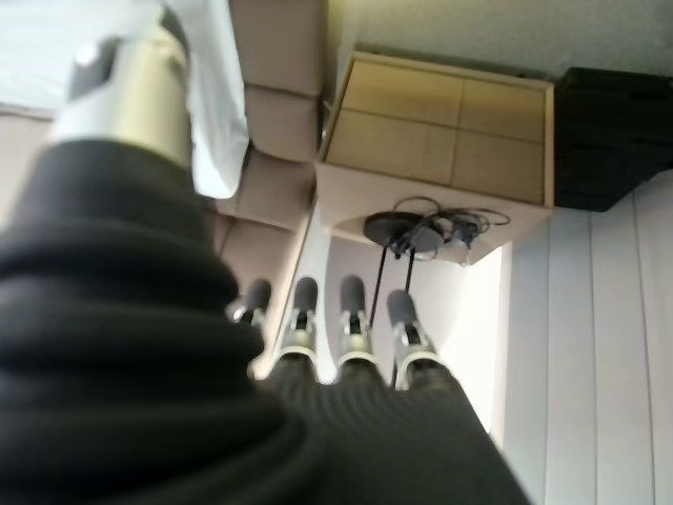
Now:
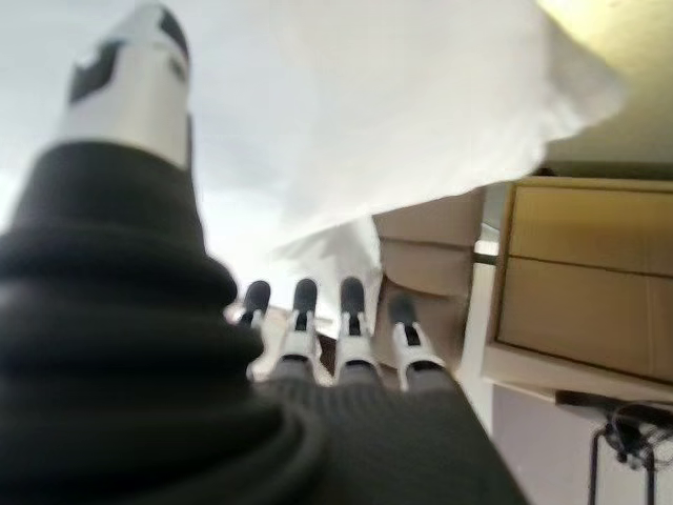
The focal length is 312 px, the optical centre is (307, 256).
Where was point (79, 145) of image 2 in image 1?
on the gripper
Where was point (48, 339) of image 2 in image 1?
on the gripper
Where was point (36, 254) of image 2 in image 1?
on the gripper
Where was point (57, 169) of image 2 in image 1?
on the gripper
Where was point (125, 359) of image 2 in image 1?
on the gripper
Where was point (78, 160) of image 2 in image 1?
on the gripper
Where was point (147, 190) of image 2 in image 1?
on the gripper
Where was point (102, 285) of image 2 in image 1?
on the gripper
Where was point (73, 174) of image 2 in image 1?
on the gripper
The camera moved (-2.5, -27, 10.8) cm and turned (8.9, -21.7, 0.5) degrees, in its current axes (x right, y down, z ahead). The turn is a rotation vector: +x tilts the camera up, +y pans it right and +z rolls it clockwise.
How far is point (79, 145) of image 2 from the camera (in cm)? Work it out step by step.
In image 1: it moves with the camera, so can't triangulate
Estimated depth ≈ 5.6 cm
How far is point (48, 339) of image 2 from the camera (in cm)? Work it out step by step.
In image 1: it moves with the camera, so can't triangulate
Estimated depth ≈ 4.4 cm
